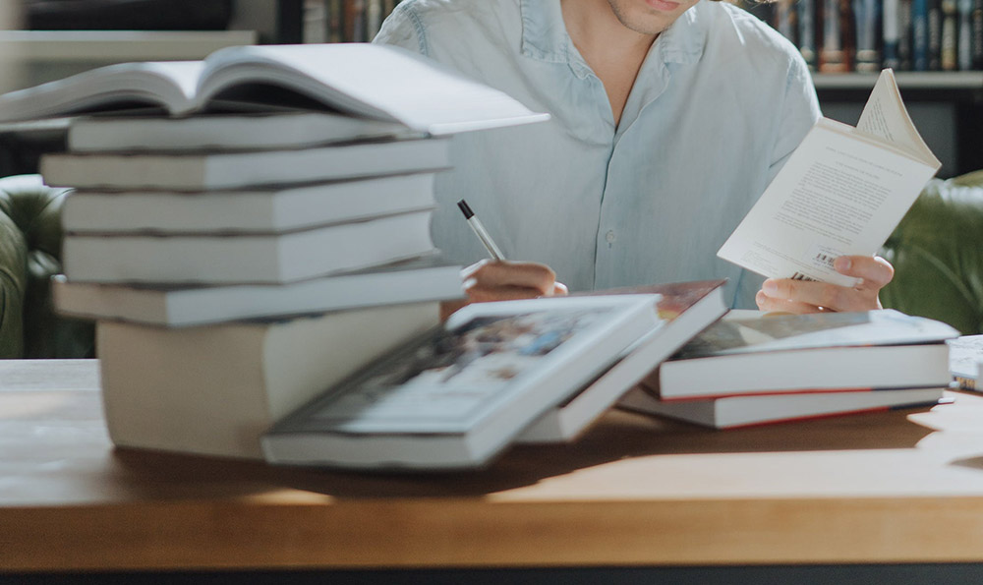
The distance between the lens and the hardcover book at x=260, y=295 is 92.9 centimeters.
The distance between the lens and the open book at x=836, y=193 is 122.0 centimeters.
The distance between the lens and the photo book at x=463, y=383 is 92.0 centimeters.
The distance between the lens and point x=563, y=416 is 91.0 centimeters.
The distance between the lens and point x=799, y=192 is 123.7 centimeters.
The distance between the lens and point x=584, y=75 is 169.4 centimeters.
